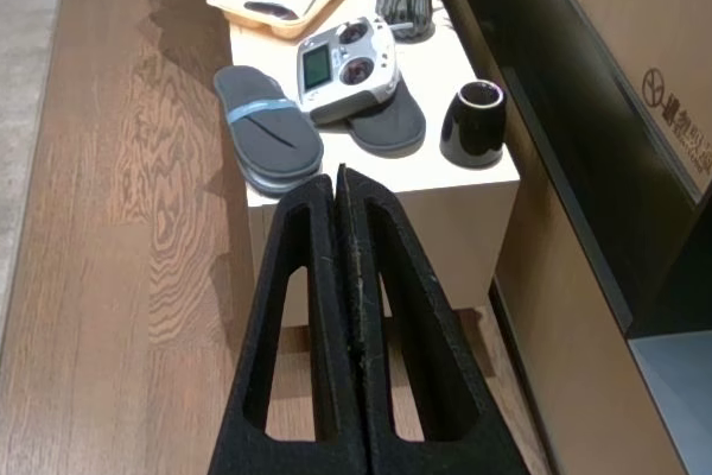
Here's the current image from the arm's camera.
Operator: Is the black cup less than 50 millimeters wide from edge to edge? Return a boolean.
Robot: false
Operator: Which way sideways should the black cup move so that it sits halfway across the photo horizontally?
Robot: left
